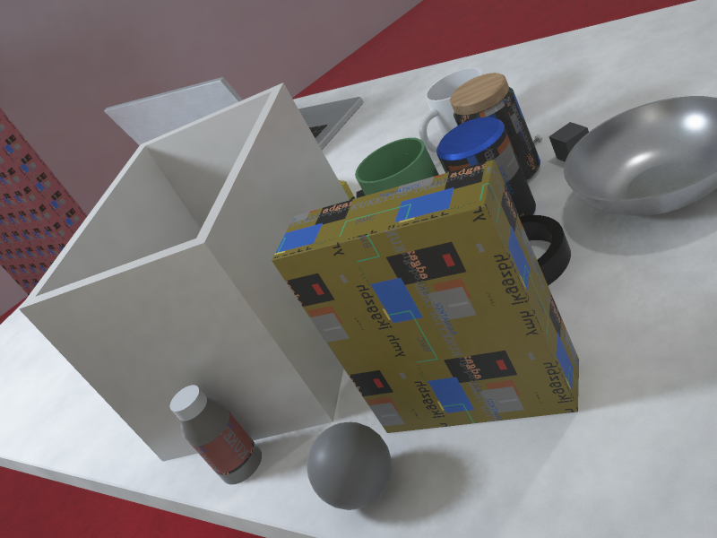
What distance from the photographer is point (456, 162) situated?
0.74 metres

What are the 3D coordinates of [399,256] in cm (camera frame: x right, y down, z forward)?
(2.8, -0.8, 51.1)

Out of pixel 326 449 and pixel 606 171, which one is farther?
pixel 606 171

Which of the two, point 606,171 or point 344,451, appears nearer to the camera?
point 344,451

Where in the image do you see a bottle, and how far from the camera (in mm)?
(216, 435), 654 mm

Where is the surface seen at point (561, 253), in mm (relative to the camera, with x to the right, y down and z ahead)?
(191, -15, 698)

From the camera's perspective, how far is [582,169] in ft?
2.51

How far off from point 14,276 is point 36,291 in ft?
6.45

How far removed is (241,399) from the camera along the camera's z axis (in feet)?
2.25

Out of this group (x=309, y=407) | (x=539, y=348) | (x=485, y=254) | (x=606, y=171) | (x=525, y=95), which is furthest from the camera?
(x=525, y=95)

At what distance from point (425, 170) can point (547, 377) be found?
0.30m

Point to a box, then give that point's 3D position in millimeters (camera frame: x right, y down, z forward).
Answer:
(434, 302), at (54, 24, 531)

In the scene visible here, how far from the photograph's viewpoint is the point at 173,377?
67.9 cm

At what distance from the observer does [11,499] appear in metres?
2.50

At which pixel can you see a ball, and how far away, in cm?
(349, 465), 55.6 cm

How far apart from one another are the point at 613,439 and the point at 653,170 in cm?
33.2

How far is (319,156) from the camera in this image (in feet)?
2.78

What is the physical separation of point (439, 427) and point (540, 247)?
0.23m

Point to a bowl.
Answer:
[648,158]

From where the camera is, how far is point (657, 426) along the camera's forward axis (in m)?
0.53

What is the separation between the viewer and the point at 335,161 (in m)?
1.15
